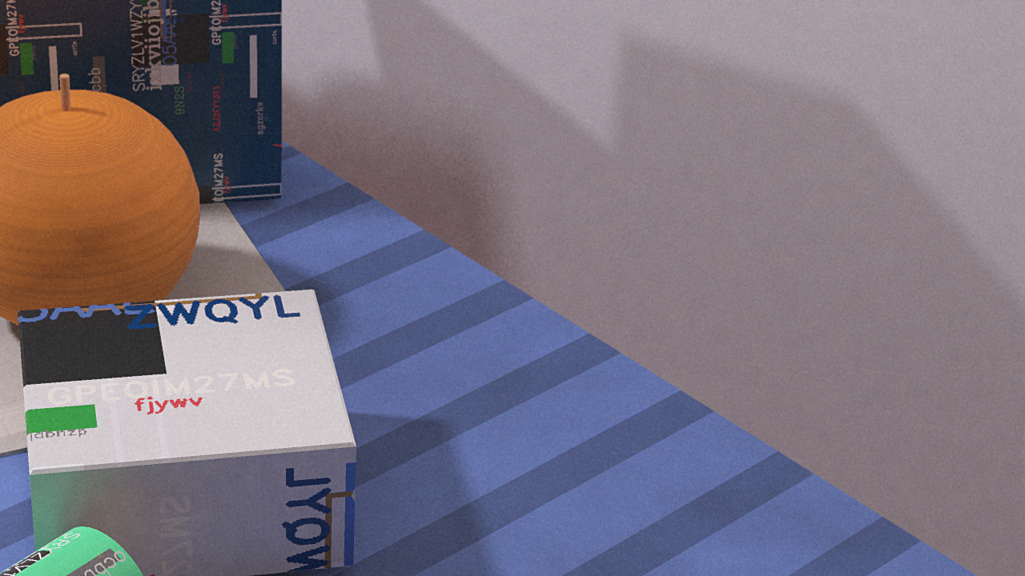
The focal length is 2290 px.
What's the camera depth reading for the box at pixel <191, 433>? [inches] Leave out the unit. 22
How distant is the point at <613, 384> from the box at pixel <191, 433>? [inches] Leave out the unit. 6
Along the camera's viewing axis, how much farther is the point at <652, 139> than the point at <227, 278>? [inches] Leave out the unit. 15
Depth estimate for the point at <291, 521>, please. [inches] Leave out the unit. 22
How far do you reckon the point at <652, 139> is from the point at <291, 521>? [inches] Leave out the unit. 21
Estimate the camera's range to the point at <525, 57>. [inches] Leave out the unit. 44
